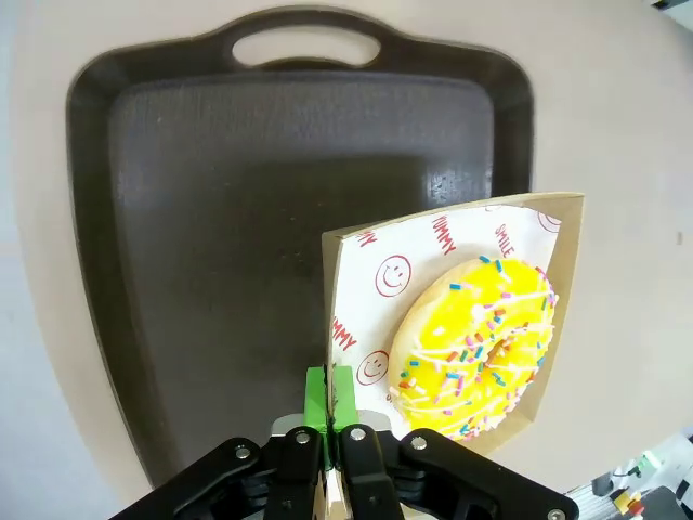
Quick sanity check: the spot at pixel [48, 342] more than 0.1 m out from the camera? Yes.
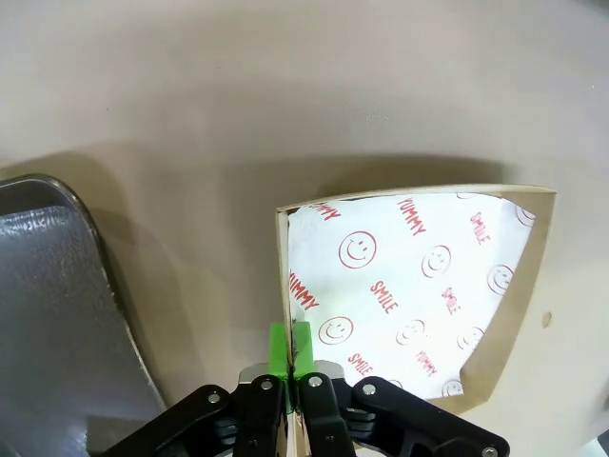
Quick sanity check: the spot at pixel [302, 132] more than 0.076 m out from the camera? Yes.
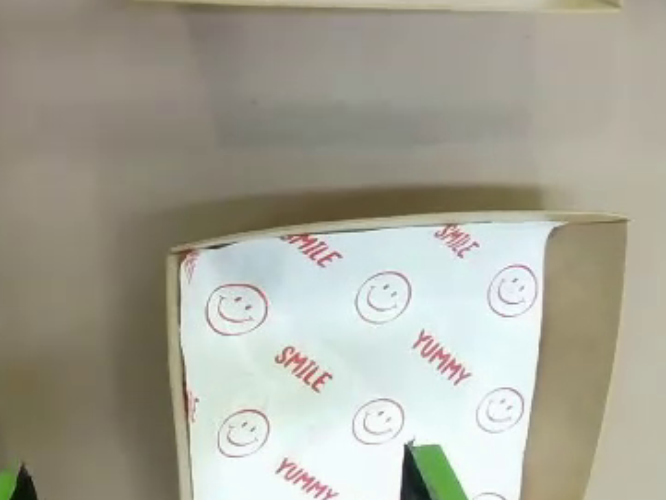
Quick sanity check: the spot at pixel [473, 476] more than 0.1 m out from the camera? Yes.
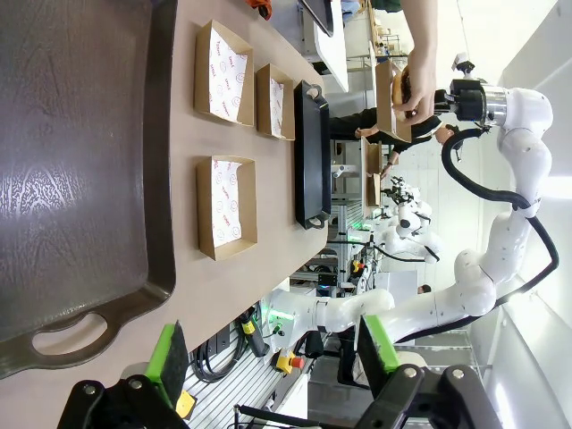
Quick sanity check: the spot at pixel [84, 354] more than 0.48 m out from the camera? No.
